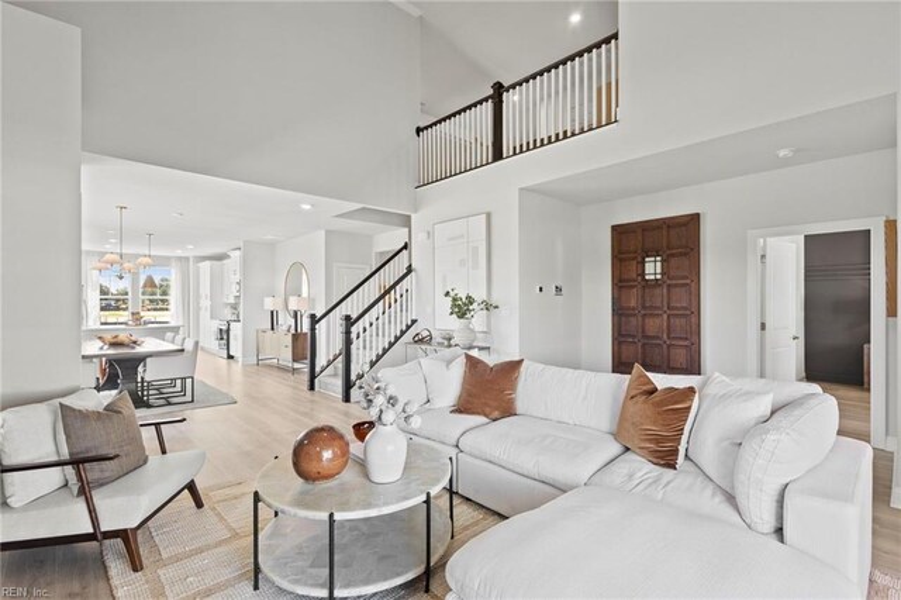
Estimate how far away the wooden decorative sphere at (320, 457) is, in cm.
210.0
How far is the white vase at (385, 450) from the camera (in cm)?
213.3
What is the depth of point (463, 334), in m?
5.367
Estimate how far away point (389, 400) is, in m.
2.262
